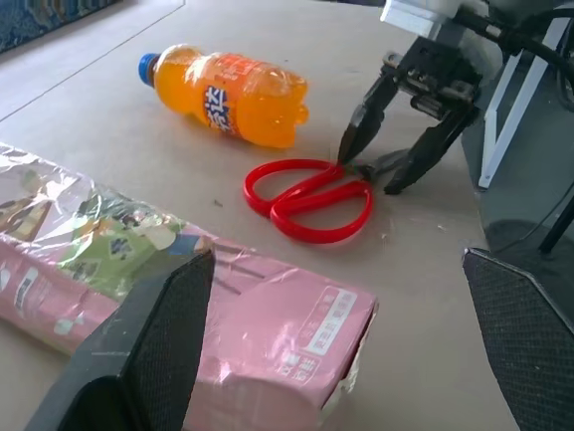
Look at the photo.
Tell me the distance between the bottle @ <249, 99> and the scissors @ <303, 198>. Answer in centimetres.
~8.6 cm
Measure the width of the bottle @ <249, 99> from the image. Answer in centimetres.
~5.8 cm
